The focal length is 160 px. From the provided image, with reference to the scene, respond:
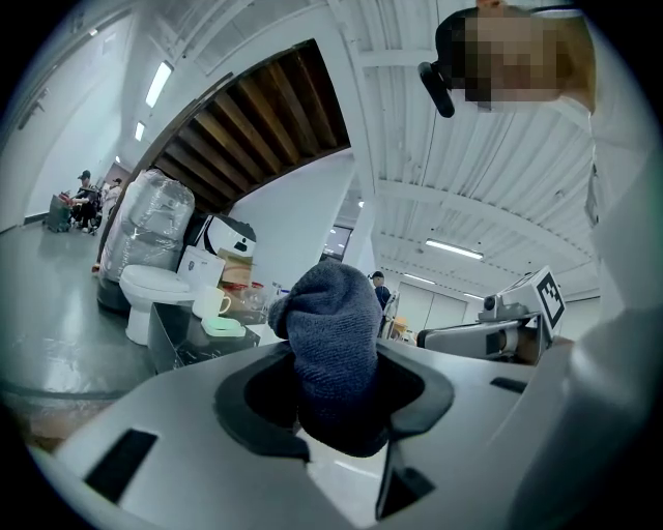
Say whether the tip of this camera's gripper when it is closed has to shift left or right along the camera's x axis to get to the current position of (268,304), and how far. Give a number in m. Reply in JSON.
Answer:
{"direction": "left", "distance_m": 0.315}

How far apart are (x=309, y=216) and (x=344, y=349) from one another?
1.721 m

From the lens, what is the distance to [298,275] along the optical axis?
1.518 meters

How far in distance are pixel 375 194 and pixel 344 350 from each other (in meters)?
2.493

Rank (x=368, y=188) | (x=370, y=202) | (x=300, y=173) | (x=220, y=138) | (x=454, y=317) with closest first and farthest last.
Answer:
(x=220, y=138) → (x=300, y=173) → (x=368, y=188) → (x=370, y=202) → (x=454, y=317)

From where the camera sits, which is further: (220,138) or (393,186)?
(393,186)

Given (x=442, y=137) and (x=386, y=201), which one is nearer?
(x=442, y=137)

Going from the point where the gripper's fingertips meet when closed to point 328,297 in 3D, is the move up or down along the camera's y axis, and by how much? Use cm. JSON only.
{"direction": "up", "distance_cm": 3.3}

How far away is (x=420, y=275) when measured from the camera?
4699mm

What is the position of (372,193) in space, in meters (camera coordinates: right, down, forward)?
(0.610, -1.066, 2.204)

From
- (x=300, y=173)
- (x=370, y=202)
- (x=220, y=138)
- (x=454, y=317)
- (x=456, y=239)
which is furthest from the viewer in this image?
(x=454, y=317)

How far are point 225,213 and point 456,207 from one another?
3.418 m

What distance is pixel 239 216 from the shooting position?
2.017 m

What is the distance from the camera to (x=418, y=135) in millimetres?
1282

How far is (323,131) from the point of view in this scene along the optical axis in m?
1.470

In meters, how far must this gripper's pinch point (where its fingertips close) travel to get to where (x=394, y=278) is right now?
5.672

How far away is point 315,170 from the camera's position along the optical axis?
1.857 metres

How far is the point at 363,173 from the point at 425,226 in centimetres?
180.9

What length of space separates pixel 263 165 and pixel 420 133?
6.194 ft

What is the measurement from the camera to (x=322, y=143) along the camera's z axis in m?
1.642

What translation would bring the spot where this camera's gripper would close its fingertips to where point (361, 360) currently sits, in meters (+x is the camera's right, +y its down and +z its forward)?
(0.005, -0.009, -0.045)

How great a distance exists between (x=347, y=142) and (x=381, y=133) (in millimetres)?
428

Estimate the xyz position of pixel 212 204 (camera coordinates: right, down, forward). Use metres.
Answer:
(-1.798, -0.898, 1.954)

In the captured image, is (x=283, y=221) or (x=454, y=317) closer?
(x=283, y=221)

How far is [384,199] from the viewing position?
262.6 centimetres

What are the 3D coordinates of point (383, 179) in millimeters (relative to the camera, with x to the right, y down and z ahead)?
(788, -1280, 2150)

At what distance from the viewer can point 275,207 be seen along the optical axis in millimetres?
1847
